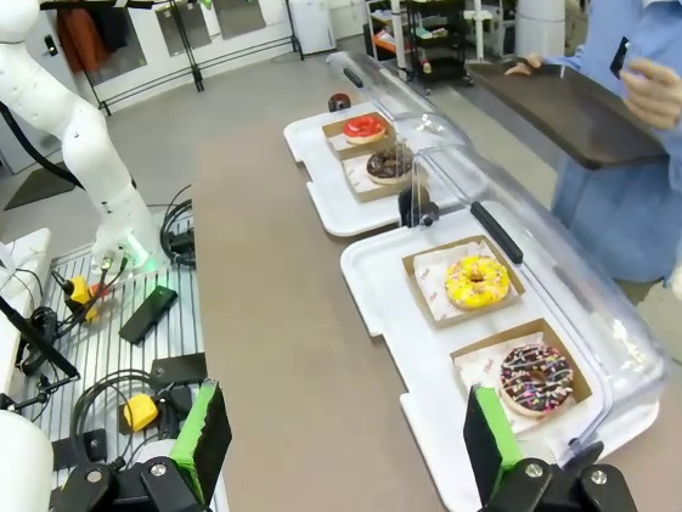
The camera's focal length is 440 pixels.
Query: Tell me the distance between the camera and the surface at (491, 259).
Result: Approximately 24.8 in.
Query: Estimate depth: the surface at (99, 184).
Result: Approximately 33.2 in.
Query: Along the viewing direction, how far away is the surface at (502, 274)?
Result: Approximately 23.8 in.
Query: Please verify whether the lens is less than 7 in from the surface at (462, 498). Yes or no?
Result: No.
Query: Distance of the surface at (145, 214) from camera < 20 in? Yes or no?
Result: No.
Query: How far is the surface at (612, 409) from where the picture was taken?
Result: Approximately 12.7 in.
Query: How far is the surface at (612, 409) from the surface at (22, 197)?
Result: Approximately 161.4 in.
